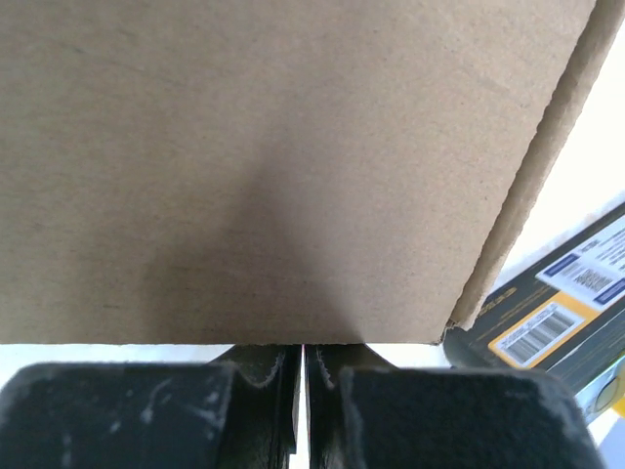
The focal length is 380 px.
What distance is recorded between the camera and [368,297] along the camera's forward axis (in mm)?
86

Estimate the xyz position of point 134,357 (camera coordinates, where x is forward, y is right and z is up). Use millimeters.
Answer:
(132, -62, -41)

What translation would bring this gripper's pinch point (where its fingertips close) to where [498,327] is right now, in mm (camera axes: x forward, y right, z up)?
(47, 99, -26)

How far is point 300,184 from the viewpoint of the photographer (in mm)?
69

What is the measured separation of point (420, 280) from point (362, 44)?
53mm

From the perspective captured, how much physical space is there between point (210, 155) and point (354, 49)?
2.9 centimetres

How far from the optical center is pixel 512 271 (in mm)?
215

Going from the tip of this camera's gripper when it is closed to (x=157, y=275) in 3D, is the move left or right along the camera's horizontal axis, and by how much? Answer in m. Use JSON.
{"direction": "left", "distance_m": 0.024}

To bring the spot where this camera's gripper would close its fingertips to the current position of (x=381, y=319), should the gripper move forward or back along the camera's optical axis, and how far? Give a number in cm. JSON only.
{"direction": "back", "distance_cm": 5.9}

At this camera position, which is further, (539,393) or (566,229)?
(566,229)

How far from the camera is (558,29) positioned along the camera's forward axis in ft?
0.25

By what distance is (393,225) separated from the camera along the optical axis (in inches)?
3.15

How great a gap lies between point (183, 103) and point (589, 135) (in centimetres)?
22.2

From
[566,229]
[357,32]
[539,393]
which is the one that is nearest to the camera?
[539,393]

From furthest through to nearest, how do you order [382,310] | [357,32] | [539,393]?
[382,310]
[357,32]
[539,393]

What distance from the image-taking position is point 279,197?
0.226ft

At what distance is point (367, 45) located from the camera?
2.45 inches

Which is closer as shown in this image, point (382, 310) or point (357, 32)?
point (357, 32)

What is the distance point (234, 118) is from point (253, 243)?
23 mm

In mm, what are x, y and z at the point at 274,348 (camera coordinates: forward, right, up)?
(85, -8, -24)

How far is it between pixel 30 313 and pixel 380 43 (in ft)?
0.25

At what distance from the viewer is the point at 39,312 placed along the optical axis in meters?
0.07

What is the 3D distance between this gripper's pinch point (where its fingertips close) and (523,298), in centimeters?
13.1

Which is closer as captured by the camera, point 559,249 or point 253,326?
point 253,326

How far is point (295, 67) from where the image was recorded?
60 mm

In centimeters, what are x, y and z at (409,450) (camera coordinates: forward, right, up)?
(3.0, 0.8, -1.7)

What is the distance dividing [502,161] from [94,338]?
0.09 m
